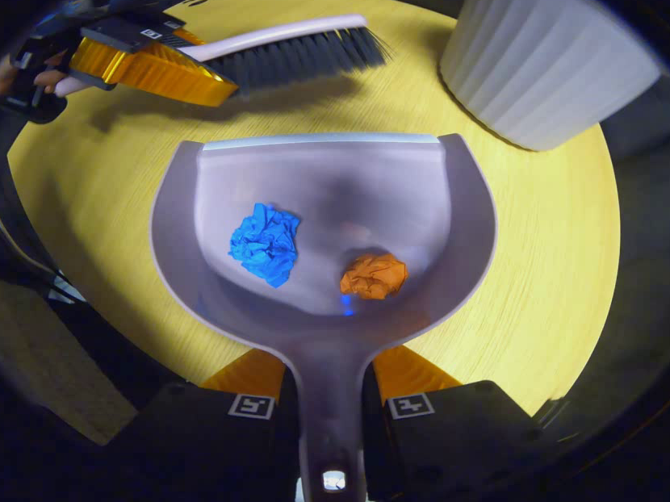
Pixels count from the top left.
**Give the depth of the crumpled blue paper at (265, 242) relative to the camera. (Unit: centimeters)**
16.5 centimeters

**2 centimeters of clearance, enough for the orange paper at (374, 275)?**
no

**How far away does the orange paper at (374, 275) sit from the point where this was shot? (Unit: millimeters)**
153 millimeters

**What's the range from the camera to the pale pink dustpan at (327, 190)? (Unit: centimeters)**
17.5 centimeters

